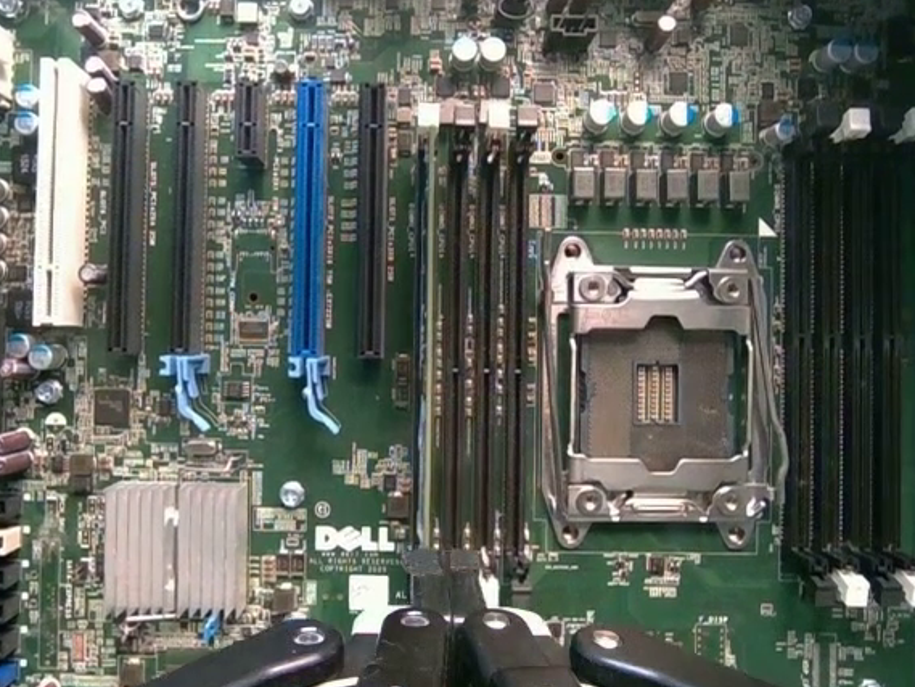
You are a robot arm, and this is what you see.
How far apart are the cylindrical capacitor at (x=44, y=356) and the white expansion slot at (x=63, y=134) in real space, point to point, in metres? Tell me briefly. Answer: 0.073 m or so.
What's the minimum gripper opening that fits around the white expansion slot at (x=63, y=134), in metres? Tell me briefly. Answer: The white expansion slot at (x=63, y=134): about 0.015 m.
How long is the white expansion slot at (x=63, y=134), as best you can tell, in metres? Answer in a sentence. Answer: My estimate is 0.085 m.
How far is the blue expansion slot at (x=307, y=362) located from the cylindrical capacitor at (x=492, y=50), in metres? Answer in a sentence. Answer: The distance is about 0.118 m.
